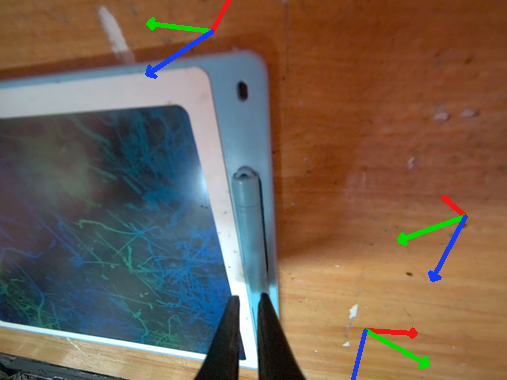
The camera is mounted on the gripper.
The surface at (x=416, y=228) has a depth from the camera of 81 mm.
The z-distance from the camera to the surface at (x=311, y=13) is 53 mm.
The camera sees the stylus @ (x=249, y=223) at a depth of 84 mm.
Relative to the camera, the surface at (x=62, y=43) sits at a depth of 64 mm.
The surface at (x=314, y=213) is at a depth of 84 mm.
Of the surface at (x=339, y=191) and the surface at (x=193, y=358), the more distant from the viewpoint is the surface at (x=193, y=358).
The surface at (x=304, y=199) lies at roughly 81 mm from the camera.
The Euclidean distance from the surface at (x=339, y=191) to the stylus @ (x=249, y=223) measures 36 mm.
